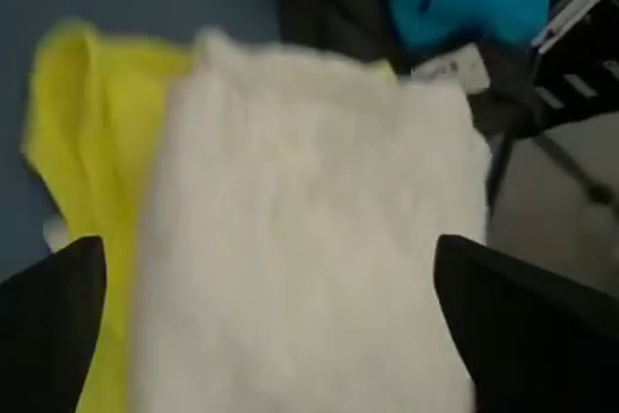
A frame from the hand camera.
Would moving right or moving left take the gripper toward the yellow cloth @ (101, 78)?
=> left
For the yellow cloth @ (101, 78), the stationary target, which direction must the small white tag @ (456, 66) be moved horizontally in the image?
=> left
